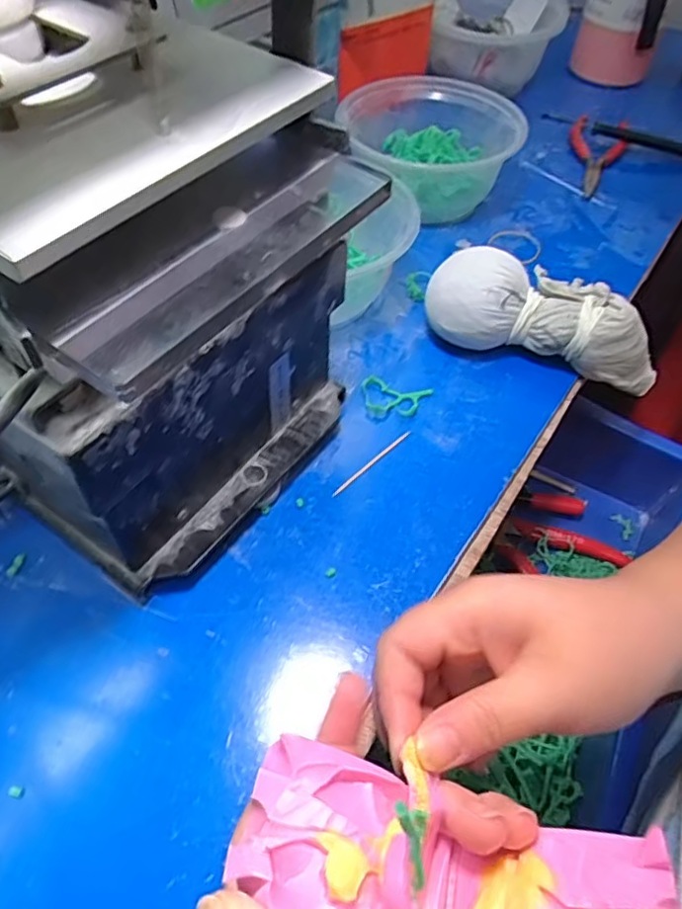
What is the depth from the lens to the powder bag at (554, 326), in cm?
37.5
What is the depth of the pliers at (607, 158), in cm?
52.6
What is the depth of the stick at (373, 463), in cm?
33.7
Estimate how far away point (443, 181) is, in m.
0.443
